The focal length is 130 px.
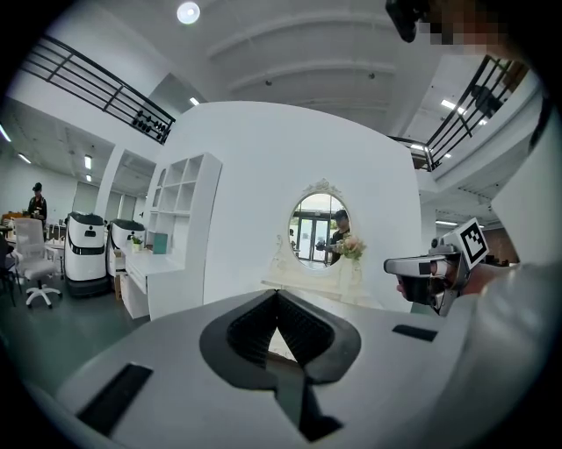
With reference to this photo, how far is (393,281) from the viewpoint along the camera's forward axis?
0.736m

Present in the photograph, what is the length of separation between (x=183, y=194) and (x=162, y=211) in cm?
42.2

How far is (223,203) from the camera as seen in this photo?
130.0cm

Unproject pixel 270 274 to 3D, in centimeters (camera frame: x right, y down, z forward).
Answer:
(-6.7, 39.4, 99.3)

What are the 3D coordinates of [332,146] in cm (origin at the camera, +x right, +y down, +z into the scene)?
(46.0, -67.9, 101.4)

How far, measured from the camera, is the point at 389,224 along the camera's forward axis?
802mm

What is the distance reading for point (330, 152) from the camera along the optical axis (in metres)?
1.010

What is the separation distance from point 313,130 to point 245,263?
1.405 metres

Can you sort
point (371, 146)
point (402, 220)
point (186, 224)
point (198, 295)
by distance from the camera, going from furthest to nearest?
1. point (186, 224)
2. point (198, 295)
3. point (371, 146)
4. point (402, 220)

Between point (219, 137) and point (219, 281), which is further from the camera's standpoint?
point (219, 137)

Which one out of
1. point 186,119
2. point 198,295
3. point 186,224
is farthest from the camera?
point 186,119

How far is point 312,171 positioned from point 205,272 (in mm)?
1441

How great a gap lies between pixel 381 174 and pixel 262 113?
1.492 m

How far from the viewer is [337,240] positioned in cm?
91.9

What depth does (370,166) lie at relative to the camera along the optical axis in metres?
0.898

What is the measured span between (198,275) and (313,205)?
1.301 metres

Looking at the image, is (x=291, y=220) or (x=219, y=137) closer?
(x=291, y=220)

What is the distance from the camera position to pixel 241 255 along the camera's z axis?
1.149 m

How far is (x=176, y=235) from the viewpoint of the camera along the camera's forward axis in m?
1.500

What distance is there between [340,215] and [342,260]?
329 mm

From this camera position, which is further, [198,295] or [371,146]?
[198,295]

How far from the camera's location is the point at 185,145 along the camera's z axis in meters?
1.772

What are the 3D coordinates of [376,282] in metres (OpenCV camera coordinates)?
(0.688, 0.416, 0.775)
